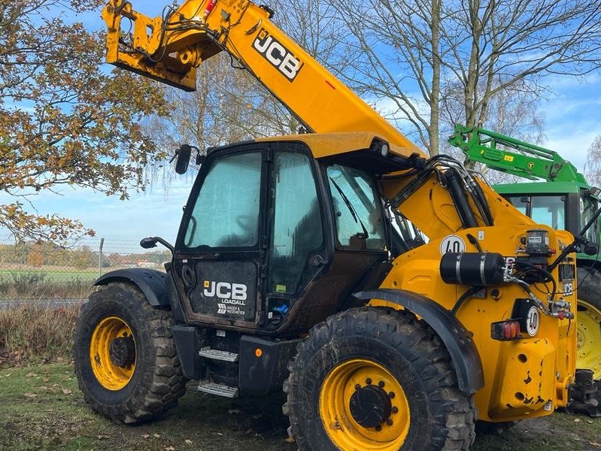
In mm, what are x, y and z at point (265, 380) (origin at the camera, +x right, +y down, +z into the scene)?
(-248, 1089, 4268)

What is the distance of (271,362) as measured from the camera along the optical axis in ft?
14.0

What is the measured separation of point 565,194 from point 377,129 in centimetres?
350

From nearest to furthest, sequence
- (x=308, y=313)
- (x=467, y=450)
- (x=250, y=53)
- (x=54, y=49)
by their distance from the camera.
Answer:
(x=467, y=450)
(x=308, y=313)
(x=250, y=53)
(x=54, y=49)

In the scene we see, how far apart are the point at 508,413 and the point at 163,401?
105 inches

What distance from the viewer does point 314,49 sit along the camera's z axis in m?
15.4

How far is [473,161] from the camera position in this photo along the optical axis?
9874 millimetres

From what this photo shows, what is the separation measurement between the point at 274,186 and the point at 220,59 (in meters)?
17.9

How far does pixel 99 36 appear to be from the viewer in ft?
37.2

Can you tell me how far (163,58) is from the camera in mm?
5660

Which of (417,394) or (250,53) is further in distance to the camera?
(250,53)

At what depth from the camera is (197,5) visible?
5.48 m

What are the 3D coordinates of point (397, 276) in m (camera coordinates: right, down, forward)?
(0.69, 0.36, 4.31)

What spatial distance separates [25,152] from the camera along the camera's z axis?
1074 cm

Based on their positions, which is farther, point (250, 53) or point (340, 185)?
point (250, 53)

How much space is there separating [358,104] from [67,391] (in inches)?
165

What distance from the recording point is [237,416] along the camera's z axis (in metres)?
5.41

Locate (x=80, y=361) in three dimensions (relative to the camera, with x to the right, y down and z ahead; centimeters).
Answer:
(-197, 123, 550)

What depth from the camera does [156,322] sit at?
5.01 m

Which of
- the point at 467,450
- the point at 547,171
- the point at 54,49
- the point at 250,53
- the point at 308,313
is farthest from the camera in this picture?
the point at 54,49

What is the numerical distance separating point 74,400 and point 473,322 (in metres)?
3.95

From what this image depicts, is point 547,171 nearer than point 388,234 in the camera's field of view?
No

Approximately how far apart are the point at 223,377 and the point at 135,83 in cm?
811
